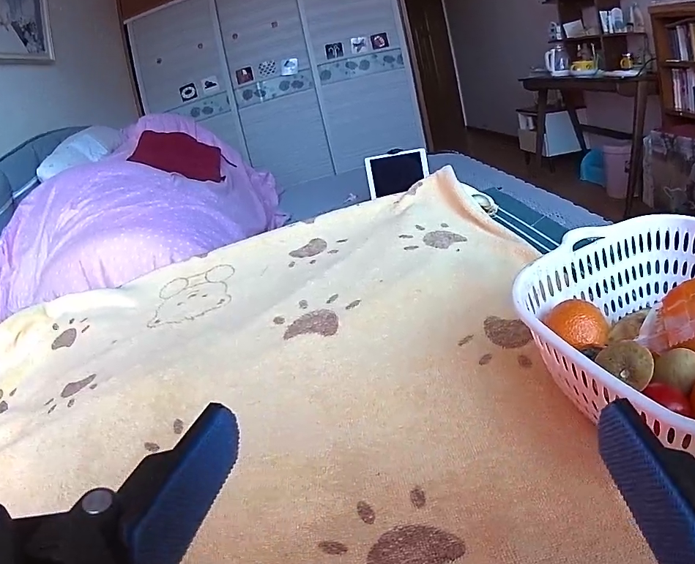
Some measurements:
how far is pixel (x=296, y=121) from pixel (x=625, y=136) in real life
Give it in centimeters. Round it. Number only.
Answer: 259
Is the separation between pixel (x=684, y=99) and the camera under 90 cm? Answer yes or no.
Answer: No.
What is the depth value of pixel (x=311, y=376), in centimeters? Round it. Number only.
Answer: 31
